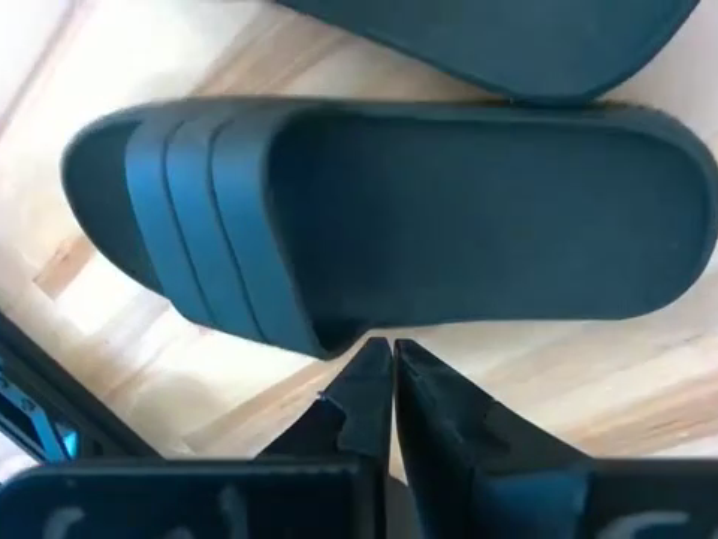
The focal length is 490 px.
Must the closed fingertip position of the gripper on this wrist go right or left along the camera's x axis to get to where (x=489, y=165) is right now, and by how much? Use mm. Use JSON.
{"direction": "right", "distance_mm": 38}

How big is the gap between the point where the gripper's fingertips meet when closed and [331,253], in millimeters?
91

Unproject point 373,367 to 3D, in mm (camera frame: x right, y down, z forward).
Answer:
(2, 18, 87)

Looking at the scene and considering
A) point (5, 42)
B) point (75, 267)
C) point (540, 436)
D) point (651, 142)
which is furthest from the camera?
point (75, 267)

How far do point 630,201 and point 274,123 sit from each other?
123mm

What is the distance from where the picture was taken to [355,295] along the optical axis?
20.3cm

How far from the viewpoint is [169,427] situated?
0.310m

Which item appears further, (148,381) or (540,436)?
(148,381)

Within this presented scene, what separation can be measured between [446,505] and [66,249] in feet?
0.839

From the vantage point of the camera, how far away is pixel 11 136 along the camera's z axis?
8.91 inches

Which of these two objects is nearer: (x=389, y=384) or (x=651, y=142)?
(x=389, y=384)

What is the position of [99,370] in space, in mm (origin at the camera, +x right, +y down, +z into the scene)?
(-162, 63, 295)

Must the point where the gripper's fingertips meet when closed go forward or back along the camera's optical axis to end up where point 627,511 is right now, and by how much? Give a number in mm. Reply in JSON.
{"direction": "back", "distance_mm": 74}

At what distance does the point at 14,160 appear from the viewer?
23.2 cm

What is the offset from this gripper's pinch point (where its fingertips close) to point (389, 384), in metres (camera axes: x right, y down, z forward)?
(-0.002, -0.001, -0.028)

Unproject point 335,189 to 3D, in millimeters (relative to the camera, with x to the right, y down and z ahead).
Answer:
(-9, -30, 182)

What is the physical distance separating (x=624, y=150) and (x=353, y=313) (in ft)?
0.381

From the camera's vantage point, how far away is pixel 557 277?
0.188 metres

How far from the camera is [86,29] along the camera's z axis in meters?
0.198

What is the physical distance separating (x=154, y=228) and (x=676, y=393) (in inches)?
9.81

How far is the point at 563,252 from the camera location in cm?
18.3

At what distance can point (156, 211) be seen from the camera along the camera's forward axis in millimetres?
152

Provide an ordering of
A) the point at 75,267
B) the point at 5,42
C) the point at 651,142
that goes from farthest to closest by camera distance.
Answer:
the point at 75,267 > the point at 5,42 > the point at 651,142

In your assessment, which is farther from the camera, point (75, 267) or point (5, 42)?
point (75, 267)

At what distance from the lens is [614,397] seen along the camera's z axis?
9.67 inches

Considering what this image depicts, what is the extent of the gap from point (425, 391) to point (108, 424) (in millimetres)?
295

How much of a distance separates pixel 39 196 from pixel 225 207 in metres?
0.158
